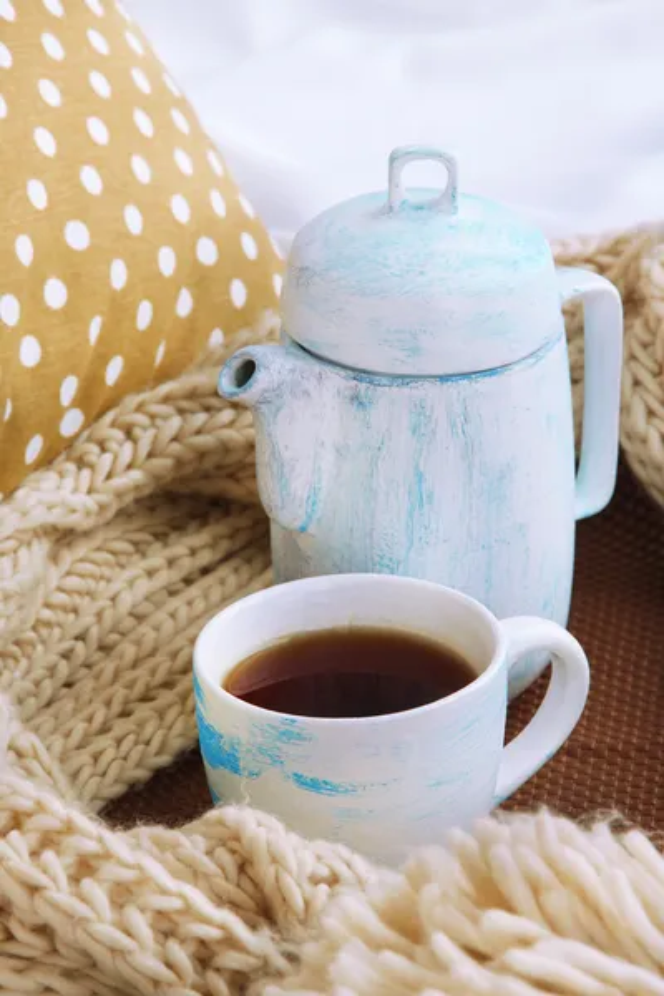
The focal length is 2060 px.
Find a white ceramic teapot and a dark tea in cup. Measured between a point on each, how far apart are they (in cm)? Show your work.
White ceramic teapot: pixel (434, 402), depth: about 66.8 cm
Dark tea in cup: pixel (349, 673), depth: about 66.1 cm
Offset in the image plane: about 9.1 cm
Depth offset = 66.8 - 66.1 = 0.7 cm
Total distance = sqrt(offset in the image plane^2 + depth offset^2) = sqrt(9.1^2 + 0.7^2) = 9.1 cm
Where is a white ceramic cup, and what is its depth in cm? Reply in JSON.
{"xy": [380, 751], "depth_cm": 60.2}
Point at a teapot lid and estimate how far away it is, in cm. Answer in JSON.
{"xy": [419, 279], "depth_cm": 65.8}
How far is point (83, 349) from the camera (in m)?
0.733
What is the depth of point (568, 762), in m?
0.718
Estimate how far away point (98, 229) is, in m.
0.741
